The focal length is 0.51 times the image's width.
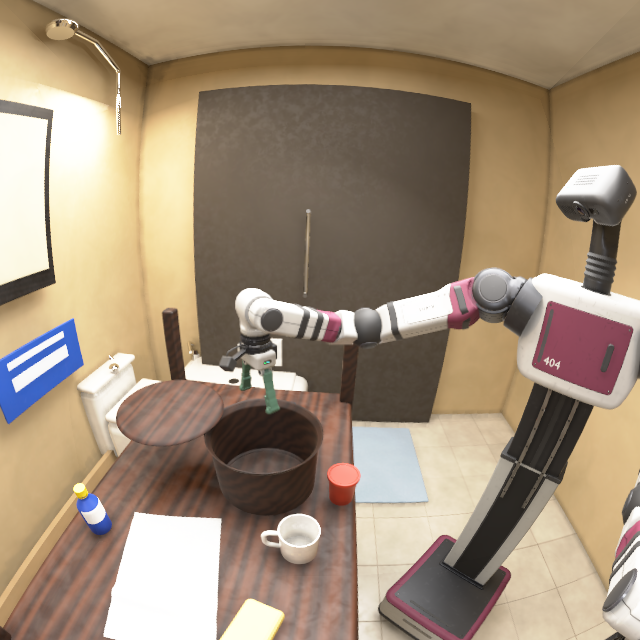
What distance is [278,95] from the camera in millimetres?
1615

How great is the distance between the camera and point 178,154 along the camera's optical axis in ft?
6.104

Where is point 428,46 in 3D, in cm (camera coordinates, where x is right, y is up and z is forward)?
(66.6, 167.8, 142.8)

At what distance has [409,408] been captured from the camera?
2262mm

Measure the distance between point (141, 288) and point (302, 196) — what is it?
53.38 inches

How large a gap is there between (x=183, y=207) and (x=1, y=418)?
168.3 cm

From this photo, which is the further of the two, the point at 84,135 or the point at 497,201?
the point at 497,201

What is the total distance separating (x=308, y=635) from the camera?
0.392 m

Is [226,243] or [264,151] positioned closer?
[264,151]

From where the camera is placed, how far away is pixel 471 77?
62.10 inches

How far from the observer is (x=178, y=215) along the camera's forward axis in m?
2.003

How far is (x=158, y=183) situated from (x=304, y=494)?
2.127 m

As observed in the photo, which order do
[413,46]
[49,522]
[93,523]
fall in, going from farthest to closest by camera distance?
[413,46]
[49,522]
[93,523]

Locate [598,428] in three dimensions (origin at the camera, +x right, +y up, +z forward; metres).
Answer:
(1.505, -0.586, 1.241)

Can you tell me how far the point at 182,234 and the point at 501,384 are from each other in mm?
2644

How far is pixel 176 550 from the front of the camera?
1.755ft

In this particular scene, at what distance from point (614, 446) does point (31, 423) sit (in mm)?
2902

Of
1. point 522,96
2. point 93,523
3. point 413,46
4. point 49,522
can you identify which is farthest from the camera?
point 522,96

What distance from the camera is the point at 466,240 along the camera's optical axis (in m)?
1.960

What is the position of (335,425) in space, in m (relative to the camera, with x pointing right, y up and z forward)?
(0.051, -0.345, 1.029)

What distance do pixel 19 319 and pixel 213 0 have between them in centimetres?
179.4

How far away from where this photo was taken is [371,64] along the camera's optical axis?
1610 millimetres
